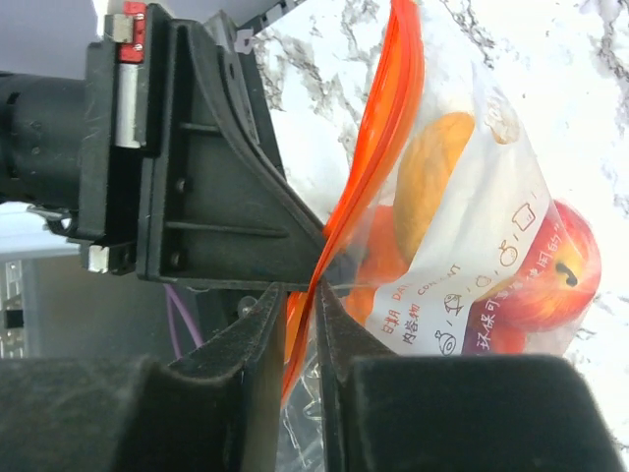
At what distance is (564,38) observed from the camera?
0.314 m

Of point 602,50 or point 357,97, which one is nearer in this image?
point 602,50

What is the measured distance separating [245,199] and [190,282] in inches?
1.58

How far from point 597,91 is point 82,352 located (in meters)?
0.673

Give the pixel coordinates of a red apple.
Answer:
(550, 265)

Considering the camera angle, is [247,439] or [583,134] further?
[583,134]

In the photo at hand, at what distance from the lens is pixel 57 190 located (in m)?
0.154

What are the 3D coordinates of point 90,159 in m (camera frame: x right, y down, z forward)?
(-0.080, -0.028, 0.135)

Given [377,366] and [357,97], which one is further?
[357,97]

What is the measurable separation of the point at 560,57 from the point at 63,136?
1.178 feet

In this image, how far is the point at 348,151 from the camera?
1.298 ft

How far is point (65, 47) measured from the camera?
0.489 m

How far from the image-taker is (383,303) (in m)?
0.172

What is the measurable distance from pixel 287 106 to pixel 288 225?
1.020 ft

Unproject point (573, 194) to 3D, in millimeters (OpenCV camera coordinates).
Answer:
(201, -34, 300)

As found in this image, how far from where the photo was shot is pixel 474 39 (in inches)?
13.71

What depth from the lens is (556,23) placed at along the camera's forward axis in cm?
31.8

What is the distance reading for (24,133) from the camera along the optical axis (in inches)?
5.76

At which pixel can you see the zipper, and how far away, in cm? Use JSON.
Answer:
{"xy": [388, 119], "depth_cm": 14.0}
